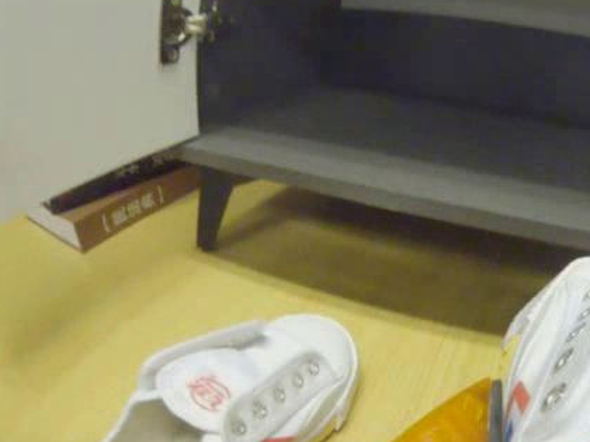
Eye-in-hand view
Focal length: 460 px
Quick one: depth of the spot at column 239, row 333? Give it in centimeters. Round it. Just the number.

23

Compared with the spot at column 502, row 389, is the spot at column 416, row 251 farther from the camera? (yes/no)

Yes.

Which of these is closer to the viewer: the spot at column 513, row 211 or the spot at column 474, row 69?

spot at column 513, row 211

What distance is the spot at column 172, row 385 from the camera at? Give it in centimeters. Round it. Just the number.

19

